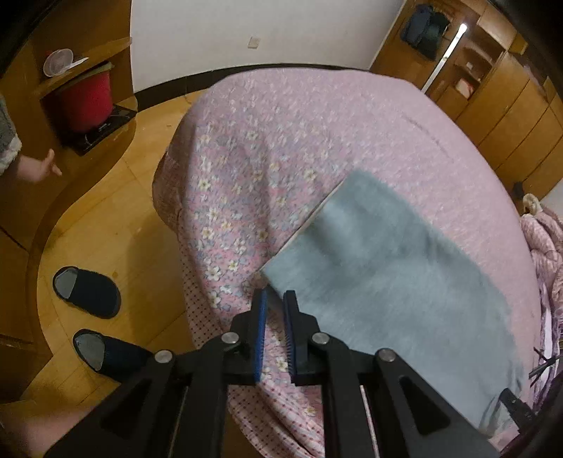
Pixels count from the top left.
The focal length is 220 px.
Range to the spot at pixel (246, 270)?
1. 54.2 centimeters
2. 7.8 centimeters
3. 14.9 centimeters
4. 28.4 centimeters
3
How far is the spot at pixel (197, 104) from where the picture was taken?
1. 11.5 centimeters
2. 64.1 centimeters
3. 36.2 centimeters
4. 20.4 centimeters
4
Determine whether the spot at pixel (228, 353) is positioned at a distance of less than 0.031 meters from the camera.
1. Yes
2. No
2
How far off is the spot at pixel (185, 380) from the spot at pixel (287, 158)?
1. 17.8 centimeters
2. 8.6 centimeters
1
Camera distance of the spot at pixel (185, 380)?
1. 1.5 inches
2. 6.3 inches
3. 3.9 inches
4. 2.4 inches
4
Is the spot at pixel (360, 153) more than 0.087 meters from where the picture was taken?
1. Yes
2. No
1
